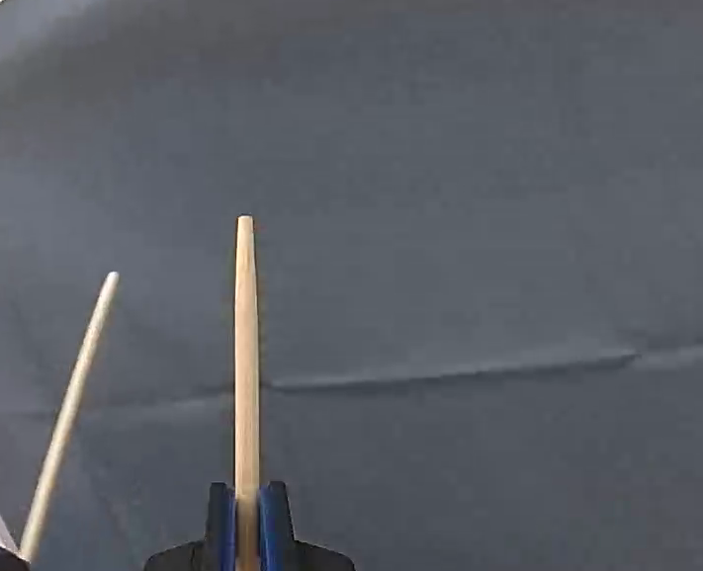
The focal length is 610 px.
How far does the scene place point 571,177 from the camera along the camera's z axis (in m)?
0.273

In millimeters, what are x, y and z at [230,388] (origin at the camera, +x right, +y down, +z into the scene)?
(-73, 63, 364)

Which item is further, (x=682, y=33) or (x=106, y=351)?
(x=106, y=351)

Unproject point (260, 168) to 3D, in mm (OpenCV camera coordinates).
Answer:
(-47, -64, 322)

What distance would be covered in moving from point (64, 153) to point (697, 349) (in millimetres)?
390

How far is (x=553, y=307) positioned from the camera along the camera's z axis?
291 millimetres

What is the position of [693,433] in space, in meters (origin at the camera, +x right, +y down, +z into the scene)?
(0.186, 0.070, 0.281)

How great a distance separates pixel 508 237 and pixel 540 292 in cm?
3.1

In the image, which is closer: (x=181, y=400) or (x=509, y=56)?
(x=509, y=56)

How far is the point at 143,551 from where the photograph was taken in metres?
0.444

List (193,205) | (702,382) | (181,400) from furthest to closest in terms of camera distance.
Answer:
(181,400) → (193,205) → (702,382)

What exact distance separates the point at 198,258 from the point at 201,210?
0.029m

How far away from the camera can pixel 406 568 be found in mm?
362

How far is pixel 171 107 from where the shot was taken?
329 millimetres

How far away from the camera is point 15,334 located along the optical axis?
423 millimetres

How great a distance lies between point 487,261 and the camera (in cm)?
29.7

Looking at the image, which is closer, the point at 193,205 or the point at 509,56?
the point at 509,56

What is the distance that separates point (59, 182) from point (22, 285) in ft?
0.307

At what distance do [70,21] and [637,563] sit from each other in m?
0.482

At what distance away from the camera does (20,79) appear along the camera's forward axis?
1.173ft

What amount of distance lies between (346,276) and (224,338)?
88 mm

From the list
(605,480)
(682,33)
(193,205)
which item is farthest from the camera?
(193,205)

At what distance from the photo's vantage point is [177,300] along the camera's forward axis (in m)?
0.361
